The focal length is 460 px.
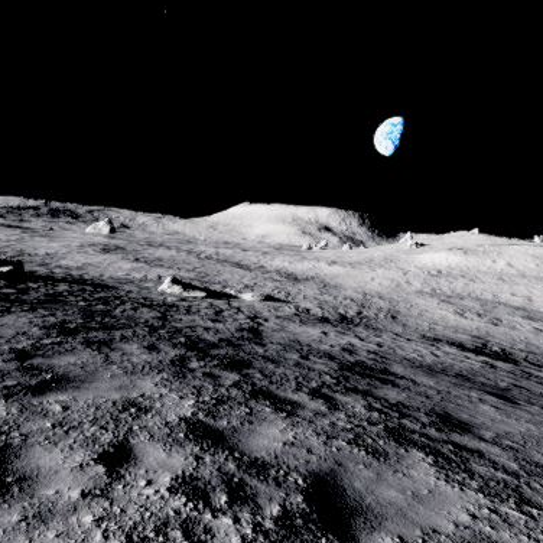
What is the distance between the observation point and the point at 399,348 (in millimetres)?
19857

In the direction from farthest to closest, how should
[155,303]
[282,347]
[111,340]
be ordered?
[155,303] > [282,347] > [111,340]

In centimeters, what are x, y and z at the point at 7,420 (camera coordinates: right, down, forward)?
(-272, 151, 491)

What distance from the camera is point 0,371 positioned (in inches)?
260

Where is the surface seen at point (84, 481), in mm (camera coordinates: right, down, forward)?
(-1514, 1657, 3938)

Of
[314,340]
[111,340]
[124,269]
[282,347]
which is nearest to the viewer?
[111,340]

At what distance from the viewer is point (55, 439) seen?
4.65 m

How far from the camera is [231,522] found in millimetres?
3649

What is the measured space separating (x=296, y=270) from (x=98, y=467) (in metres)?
66.3

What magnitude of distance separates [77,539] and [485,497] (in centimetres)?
353

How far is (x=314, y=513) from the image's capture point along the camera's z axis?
3942 mm

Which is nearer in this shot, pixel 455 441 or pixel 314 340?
pixel 455 441

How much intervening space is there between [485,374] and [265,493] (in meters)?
13.7

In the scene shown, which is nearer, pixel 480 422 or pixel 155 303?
pixel 480 422

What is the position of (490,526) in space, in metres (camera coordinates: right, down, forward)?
(1.73, 1.99, 4.12)

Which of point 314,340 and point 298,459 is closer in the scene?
point 298,459

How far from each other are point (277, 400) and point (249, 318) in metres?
15.5

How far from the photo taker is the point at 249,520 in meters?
3.70

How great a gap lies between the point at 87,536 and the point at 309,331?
18007 millimetres

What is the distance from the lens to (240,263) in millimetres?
75101

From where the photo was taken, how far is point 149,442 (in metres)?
4.92

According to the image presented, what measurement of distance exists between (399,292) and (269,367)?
4660 cm

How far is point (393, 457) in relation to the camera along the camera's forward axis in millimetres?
5414
